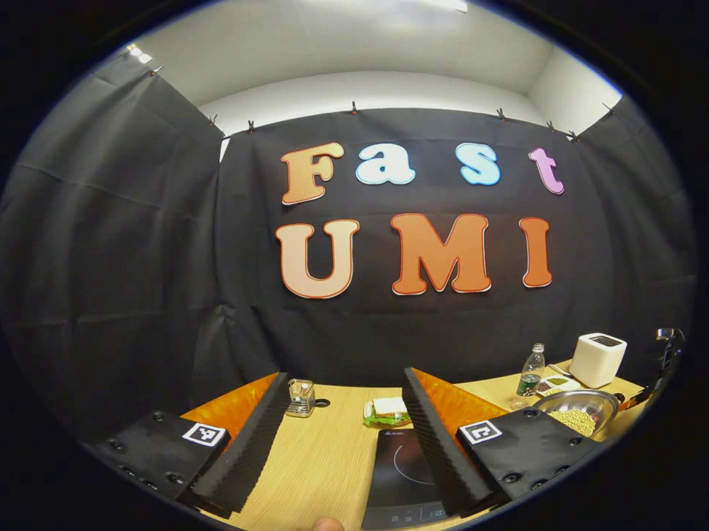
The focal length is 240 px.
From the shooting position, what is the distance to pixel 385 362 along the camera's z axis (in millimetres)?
769

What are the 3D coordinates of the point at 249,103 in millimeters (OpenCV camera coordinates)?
(-679, -1248, 1107)

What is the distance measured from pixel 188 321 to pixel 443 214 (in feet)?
3.107

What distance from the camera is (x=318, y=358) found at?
2.671 feet

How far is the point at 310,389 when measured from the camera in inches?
21.44

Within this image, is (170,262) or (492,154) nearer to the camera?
(170,262)

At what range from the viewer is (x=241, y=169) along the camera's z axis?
868 millimetres

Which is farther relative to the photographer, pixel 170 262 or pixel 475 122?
pixel 475 122

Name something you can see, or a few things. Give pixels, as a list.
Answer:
- cooktop (400, 472)

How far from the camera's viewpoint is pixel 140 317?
420mm

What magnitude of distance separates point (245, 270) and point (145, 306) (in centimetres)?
43.6

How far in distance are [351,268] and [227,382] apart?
66.6 cm

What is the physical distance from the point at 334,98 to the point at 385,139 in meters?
0.521

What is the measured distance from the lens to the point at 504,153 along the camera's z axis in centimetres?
75.7

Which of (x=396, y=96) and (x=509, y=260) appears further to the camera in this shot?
(x=396, y=96)

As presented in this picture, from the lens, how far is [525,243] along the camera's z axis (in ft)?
2.400

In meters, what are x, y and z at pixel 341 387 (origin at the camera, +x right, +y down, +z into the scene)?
(-0.039, 0.480, 0.719)

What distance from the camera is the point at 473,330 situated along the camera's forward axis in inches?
29.02
